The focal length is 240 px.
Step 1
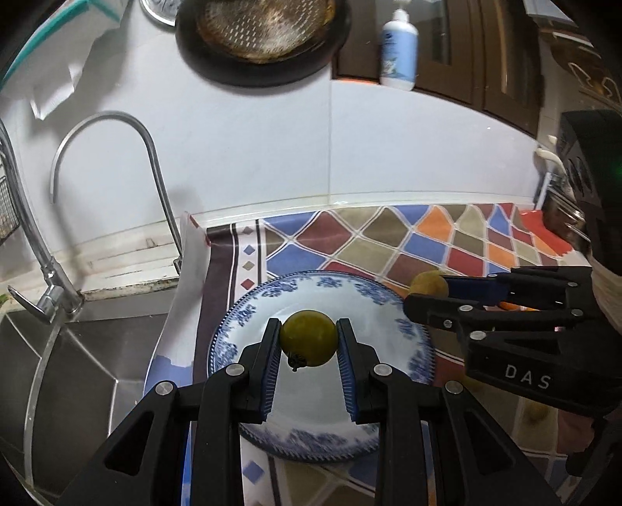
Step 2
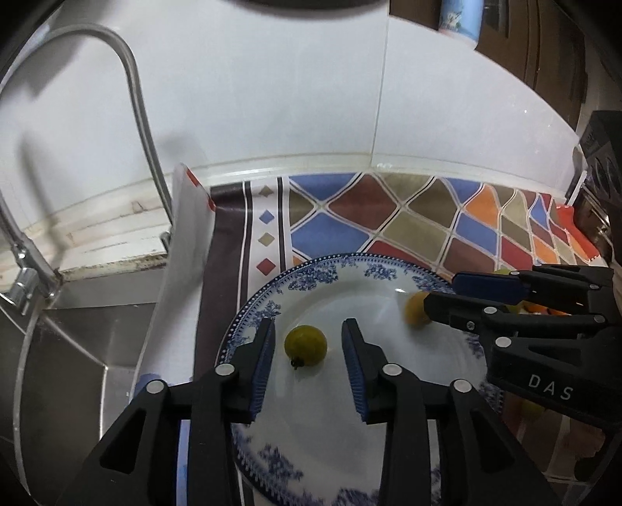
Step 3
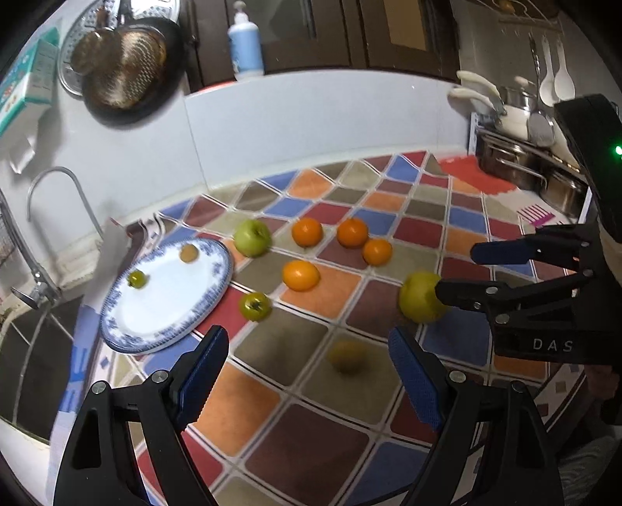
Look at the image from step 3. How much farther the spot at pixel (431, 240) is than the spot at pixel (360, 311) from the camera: 7 cm.
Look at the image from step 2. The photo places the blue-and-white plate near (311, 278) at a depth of 20 cm.
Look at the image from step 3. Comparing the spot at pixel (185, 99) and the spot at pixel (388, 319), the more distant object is the spot at pixel (185, 99).
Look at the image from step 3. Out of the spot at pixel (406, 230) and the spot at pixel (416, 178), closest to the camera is the spot at pixel (406, 230).
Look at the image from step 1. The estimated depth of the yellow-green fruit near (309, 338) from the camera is 11 cm.
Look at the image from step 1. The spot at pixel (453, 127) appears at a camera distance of 33 cm.
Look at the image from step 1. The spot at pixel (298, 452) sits 14 cm from the camera.
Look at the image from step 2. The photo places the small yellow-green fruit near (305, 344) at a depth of 15 cm.
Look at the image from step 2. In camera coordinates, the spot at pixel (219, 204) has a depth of 26 cm.
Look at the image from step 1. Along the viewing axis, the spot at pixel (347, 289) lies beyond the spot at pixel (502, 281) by 17 cm.
